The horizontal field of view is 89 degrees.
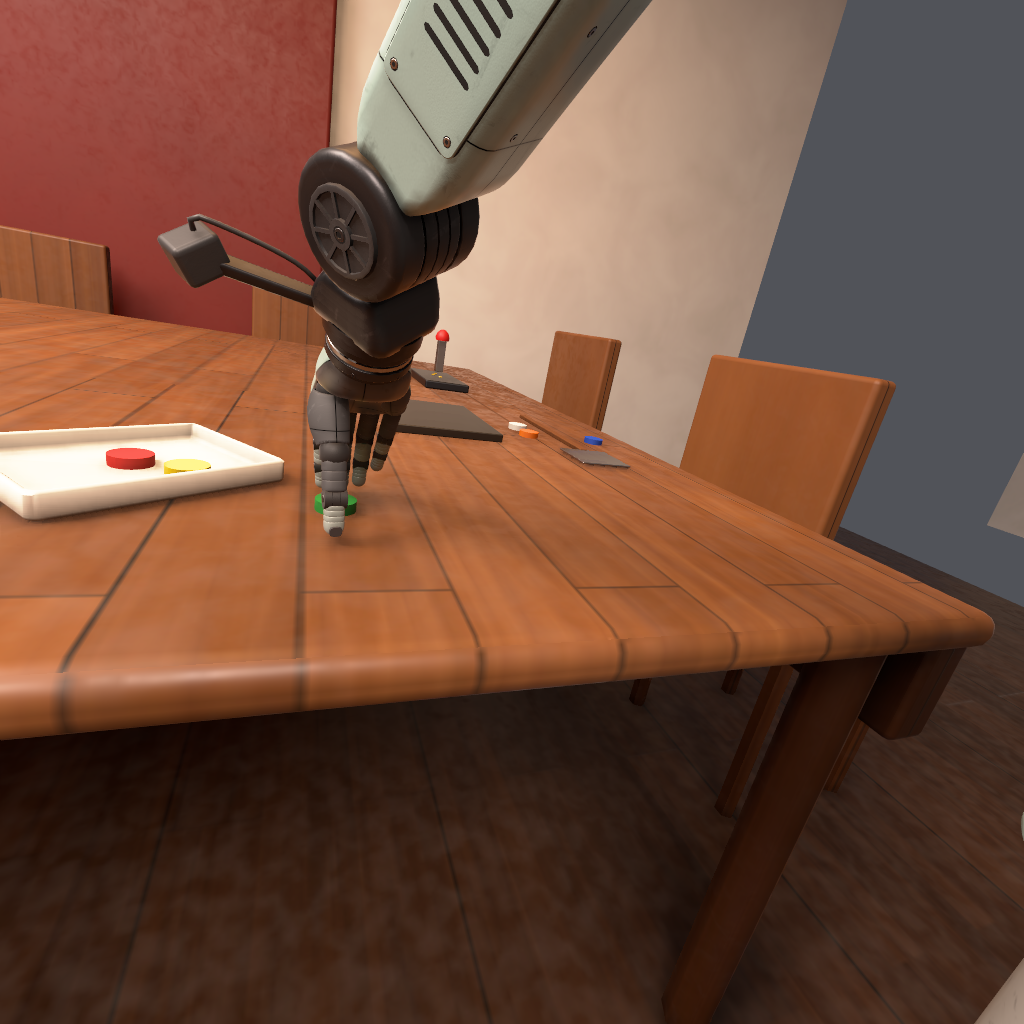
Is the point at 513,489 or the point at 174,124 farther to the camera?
the point at 174,124

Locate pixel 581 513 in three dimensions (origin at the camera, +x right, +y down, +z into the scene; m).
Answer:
(0.079, 0.002, 0.589)

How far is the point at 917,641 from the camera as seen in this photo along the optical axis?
0.468 meters

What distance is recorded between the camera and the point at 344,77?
6.634 ft

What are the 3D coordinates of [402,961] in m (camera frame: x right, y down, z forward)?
(-0.166, 0.682, 0.789)

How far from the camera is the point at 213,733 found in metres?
1.121

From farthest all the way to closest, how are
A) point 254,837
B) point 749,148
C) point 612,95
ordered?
1. point 749,148
2. point 612,95
3. point 254,837

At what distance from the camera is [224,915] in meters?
0.805

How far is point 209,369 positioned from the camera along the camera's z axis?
1051 mm

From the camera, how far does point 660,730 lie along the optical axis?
1.383m

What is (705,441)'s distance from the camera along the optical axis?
1.169 metres

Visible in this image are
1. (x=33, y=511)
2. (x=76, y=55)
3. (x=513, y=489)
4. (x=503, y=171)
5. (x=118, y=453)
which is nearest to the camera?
(x=503, y=171)

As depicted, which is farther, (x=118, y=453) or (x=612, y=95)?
(x=612, y=95)

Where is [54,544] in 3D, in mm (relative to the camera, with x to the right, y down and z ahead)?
(-293, 21, 333)

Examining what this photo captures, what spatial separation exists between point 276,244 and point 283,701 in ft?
7.551

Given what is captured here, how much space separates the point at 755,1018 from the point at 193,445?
113.7 centimetres

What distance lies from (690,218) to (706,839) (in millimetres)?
2791

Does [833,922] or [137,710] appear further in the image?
[833,922]

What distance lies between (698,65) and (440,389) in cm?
232.9

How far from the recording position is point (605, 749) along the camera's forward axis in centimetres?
128.2

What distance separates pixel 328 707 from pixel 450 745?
1.020 meters

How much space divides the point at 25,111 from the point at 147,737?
207.4 cm

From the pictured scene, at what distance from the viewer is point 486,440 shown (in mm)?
867
